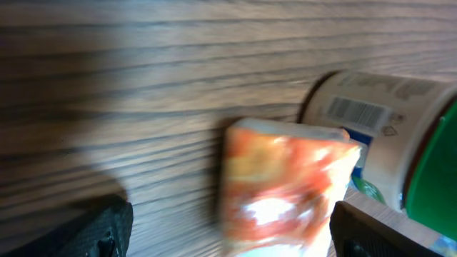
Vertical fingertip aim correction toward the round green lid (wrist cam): Up
